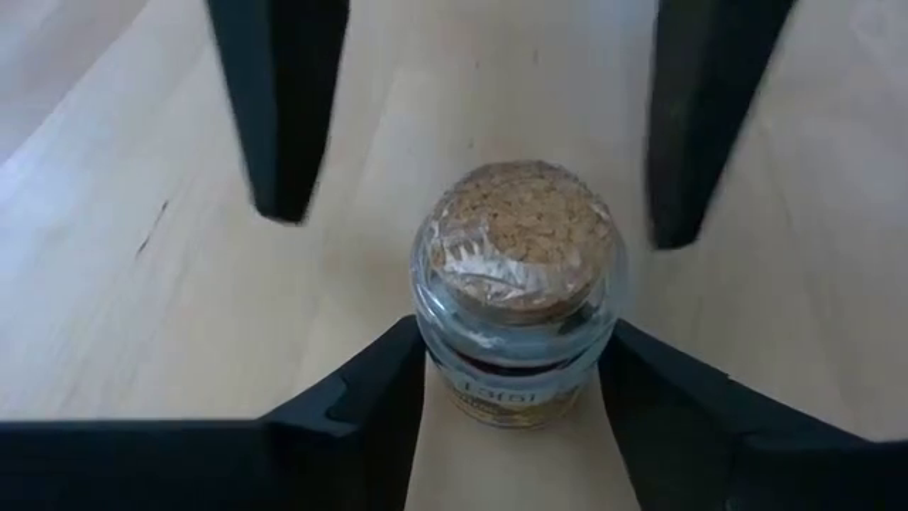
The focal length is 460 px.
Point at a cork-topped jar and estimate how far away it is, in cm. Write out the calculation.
Location: (517, 290)
Edge pixels: (414, 293), (617, 293)
Span in pixels = 617 - 414 = 203 px
Real span ≈ 3.4 cm
Depth = focal length * real span / span in pixels = 460 * 3.4 / 203 = 7.7 cm
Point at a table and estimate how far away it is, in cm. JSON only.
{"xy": [85, 243], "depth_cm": 14.9}
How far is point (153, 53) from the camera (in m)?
0.202
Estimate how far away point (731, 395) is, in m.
0.068
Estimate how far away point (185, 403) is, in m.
0.120
